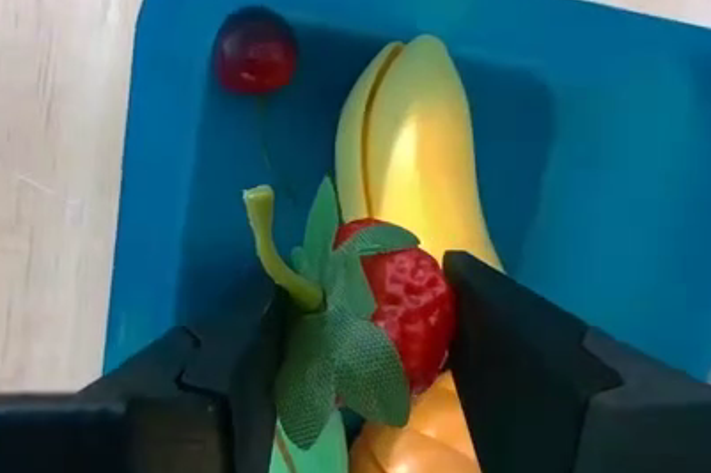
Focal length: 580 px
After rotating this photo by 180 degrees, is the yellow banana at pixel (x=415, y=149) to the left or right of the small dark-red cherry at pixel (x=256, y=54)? Left.
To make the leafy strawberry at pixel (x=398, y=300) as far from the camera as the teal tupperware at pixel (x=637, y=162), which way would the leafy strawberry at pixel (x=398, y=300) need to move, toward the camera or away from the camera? Away from the camera.
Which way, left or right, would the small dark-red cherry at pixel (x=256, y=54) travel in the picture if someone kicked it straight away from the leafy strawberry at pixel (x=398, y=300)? Left.
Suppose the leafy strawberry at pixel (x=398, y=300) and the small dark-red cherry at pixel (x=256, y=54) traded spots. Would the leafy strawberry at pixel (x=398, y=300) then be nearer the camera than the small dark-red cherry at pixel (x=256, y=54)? No.
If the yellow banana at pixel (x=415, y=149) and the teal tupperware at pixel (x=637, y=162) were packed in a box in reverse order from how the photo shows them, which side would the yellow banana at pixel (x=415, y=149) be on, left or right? Right.
